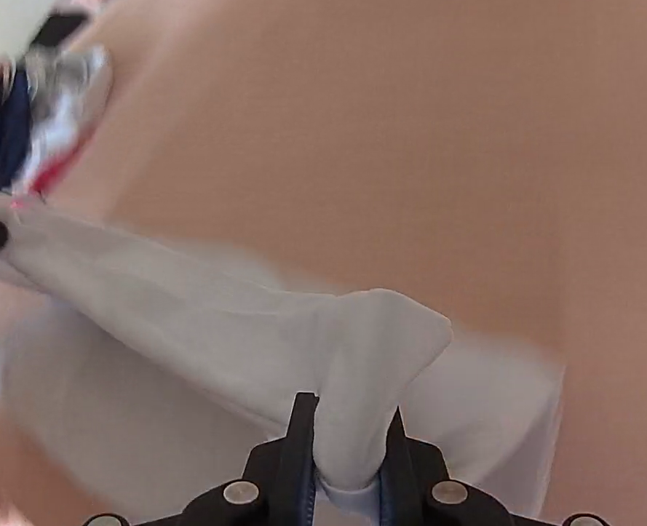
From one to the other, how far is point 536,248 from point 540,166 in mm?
42

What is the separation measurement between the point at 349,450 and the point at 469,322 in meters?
0.077

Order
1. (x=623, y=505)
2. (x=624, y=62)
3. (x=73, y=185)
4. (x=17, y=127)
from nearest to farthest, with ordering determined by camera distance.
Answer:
(x=623, y=505) → (x=624, y=62) → (x=73, y=185) → (x=17, y=127)

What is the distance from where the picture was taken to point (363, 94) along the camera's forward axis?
237 millimetres

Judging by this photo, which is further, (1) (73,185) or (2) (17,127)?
(2) (17,127)

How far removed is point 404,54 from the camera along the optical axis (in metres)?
0.246

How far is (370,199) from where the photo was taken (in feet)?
0.643

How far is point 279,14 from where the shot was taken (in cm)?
33.9

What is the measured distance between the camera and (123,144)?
317 mm

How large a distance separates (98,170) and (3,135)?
241 millimetres

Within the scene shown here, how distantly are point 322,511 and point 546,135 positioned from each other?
18.0 centimetres

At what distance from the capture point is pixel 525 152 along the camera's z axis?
0.588 feet

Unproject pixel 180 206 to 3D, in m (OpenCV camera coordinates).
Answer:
(-0.081, -0.032, 0.245)

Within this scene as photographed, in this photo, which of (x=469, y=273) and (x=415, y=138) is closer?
(x=469, y=273)

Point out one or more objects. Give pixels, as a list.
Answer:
- garment (174, 308)

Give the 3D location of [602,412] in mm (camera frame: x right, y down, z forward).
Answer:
(88, 47, 117)

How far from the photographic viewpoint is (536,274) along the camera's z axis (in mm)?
150

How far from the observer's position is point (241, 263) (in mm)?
204
